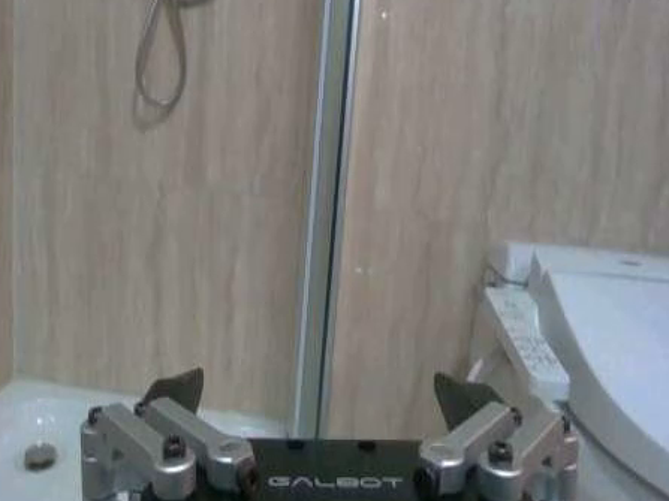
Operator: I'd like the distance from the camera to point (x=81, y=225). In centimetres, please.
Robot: I'd estimate 120.5 cm.
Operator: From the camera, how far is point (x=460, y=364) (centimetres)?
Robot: That's 128.9 cm.
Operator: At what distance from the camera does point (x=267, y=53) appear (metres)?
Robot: 1.180 m or so.
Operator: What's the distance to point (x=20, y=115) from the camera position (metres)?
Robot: It's roughly 1.165 m from the lens.
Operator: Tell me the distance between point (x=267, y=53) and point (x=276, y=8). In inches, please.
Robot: ~3.3 in
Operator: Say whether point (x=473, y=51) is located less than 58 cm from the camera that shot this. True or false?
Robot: False.
